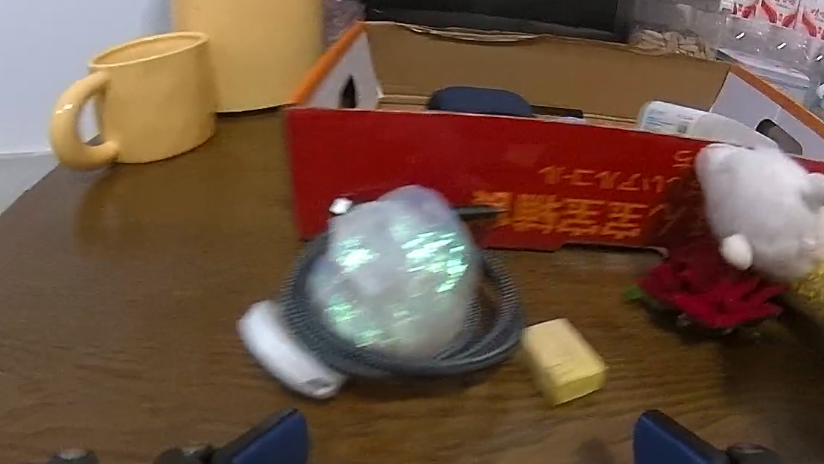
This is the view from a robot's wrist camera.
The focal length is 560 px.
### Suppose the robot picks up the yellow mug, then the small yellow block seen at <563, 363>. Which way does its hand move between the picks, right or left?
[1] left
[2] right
2

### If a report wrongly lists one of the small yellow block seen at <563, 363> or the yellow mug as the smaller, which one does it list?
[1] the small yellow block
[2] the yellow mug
2

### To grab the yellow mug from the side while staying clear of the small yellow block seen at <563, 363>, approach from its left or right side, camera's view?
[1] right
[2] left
2

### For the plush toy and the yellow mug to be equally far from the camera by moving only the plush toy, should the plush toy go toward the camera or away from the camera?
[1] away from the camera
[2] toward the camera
1

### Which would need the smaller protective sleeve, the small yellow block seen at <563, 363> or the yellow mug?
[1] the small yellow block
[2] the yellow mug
1

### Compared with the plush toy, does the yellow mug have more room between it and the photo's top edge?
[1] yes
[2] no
2

